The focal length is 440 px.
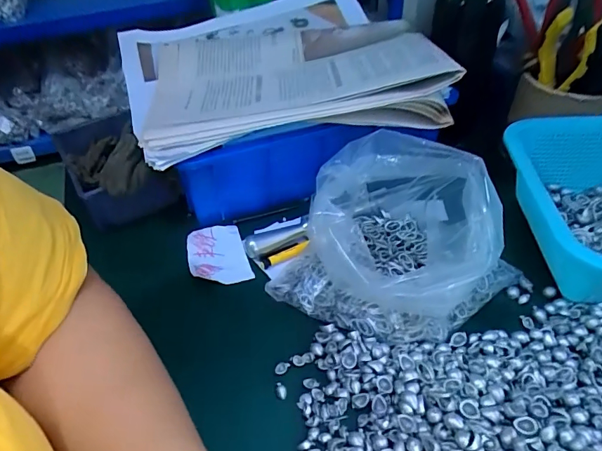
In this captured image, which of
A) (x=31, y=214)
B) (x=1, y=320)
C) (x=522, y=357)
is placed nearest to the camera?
(x=1, y=320)

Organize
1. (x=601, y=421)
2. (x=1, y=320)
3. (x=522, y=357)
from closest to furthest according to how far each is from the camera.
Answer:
(x=1, y=320), (x=601, y=421), (x=522, y=357)

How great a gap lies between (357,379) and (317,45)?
34.5 cm

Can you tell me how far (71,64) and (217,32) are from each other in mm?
2218

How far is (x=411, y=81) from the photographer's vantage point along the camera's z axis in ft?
1.216

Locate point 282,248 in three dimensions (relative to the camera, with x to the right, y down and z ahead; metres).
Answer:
(-0.018, 0.021, 0.400)

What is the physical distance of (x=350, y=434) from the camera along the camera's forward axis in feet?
0.923

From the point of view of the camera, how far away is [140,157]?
41.2 centimetres

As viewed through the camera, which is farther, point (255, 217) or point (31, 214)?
point (255, 217)

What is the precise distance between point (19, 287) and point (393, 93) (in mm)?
311

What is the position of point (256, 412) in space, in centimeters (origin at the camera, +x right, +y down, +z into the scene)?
(-3.1, 12.9, 30.1)

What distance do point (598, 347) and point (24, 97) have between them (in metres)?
2.445

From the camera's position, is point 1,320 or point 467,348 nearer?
point 1,320

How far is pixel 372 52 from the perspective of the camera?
17.01 inches

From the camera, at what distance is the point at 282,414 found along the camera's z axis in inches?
11.75

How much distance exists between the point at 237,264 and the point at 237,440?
15.5cm

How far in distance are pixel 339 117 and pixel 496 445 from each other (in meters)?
0.269

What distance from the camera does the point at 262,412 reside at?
0.301 meters

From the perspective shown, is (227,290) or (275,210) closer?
(227,290)

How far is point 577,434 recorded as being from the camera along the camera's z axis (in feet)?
0.889

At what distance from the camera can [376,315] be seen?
34.0 cm

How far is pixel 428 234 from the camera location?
0.369m

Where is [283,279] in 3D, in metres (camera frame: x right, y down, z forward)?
(-0.015, 0.046, 0.376)
